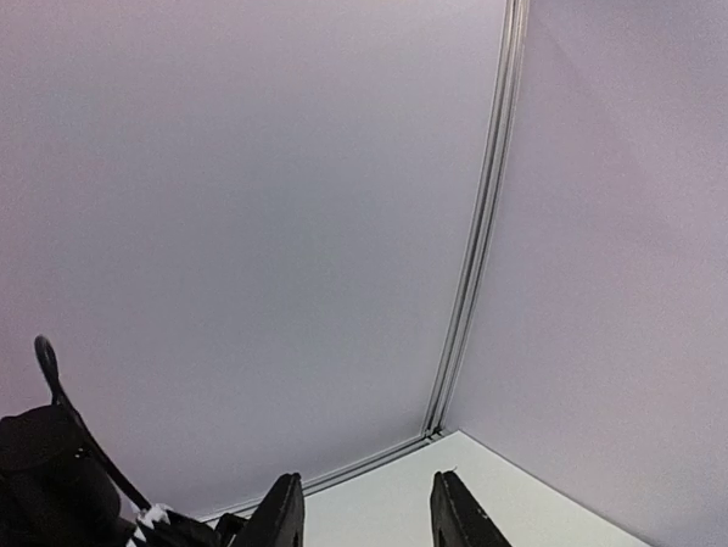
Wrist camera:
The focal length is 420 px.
### which one is more distant the spot at (537, 297) or the spot at (448, 328)
the spot at (448, 328)

### Given the spot at (599, 475) and the spot at (465, 384), return the one farther from the camera.
the spot at (465, 384)

### is the camera less than 300 mm away from the spot at (256, 202)
(Y/N)
N

